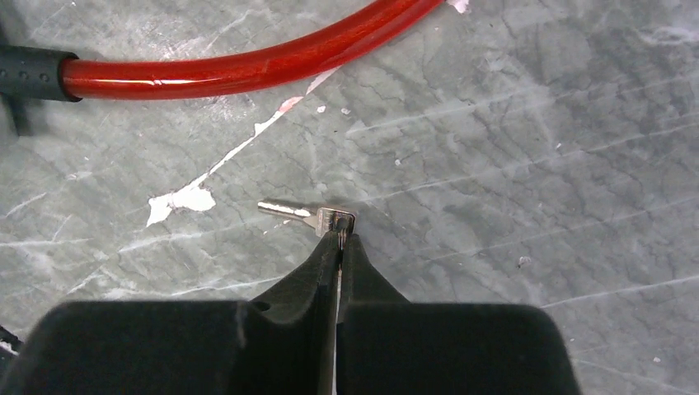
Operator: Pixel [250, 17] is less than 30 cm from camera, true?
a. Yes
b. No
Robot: a. Yes
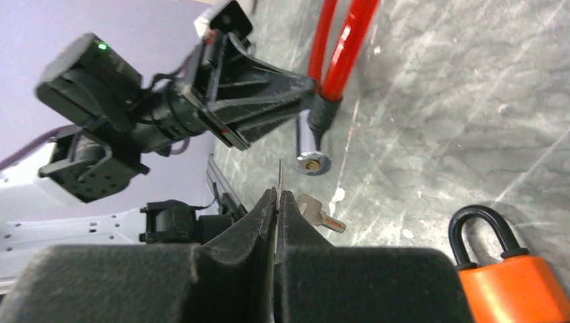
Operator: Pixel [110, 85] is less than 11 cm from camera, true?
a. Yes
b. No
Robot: b. No
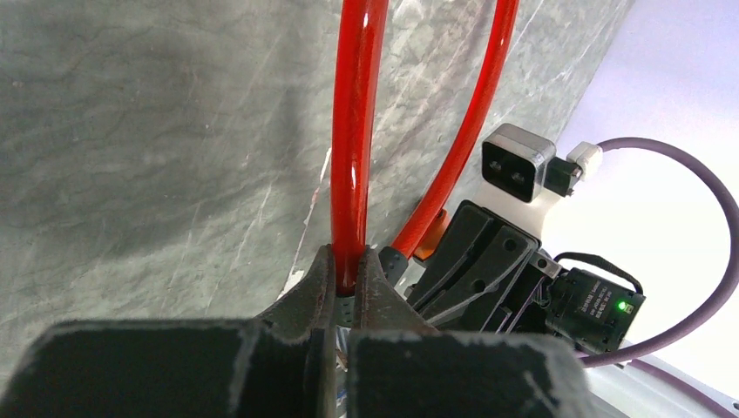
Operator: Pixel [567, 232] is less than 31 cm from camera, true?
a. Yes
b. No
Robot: b. No
